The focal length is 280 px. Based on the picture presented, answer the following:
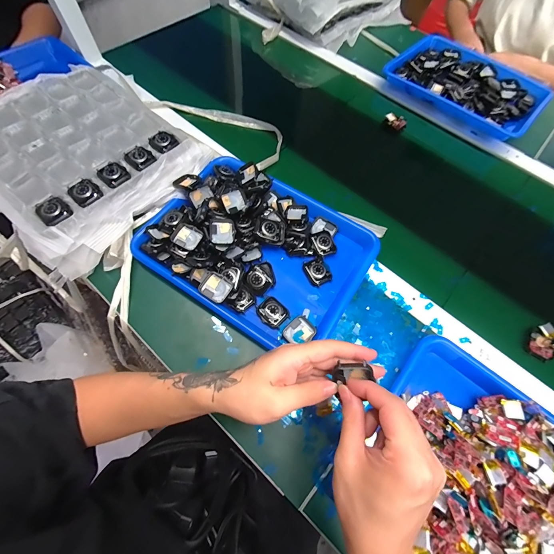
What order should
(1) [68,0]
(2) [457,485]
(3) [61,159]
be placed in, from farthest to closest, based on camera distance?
(1) [68,0] > (3) [61,159] > (2) [457,485]

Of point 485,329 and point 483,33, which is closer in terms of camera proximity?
point 485,329

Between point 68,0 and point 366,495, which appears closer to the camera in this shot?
point 366,495

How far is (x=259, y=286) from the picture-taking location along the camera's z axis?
41.7 centimetres

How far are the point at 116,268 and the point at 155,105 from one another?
375 mm

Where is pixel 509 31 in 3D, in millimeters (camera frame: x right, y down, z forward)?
(631, -668, 748)

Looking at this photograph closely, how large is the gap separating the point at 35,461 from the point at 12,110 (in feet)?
1.818

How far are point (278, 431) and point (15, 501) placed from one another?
0.255m

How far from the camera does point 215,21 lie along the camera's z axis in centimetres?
78.6

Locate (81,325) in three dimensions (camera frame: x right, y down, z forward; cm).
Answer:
(-62.1, 15.5, 87.6)

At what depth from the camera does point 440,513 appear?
285mm

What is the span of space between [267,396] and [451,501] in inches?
9.22

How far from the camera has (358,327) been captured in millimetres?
412

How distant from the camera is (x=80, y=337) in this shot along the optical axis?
0.868m

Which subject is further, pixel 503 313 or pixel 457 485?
pixel 503 313

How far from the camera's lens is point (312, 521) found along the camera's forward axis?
1.039 ft

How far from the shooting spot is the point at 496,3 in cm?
75.5

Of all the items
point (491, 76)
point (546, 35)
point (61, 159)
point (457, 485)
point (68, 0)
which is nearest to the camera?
point (457, 485)

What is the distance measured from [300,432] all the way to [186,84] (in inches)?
40.41

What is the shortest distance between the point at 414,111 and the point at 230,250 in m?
0.565

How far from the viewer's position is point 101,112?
0.477m

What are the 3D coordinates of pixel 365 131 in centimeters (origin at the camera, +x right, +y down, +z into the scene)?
(61.6, -101.4, 191.6)

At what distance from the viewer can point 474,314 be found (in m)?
0.446
